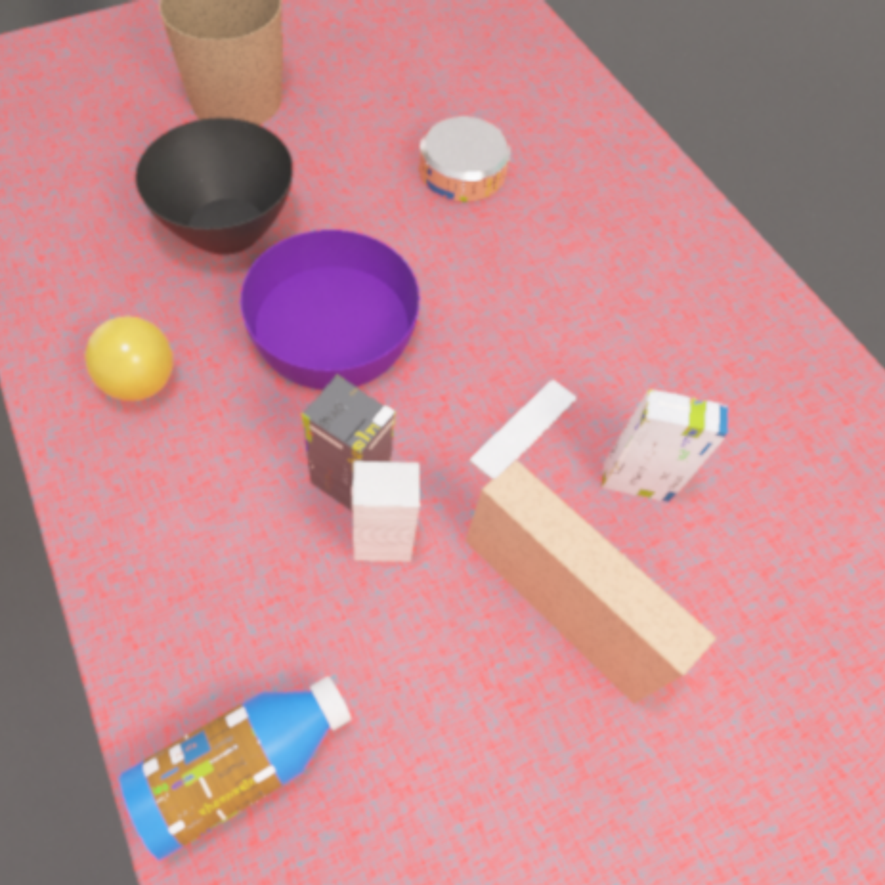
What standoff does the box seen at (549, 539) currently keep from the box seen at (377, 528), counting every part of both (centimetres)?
approximately 4 cm
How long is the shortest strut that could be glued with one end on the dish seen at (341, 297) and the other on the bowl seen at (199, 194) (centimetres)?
approximately 2 cm
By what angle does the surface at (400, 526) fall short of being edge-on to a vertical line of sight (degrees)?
approximately 0°
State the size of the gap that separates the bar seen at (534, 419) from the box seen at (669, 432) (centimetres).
approximately 5 cm
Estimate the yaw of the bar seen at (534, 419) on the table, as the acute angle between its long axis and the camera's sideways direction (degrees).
approximately 48°
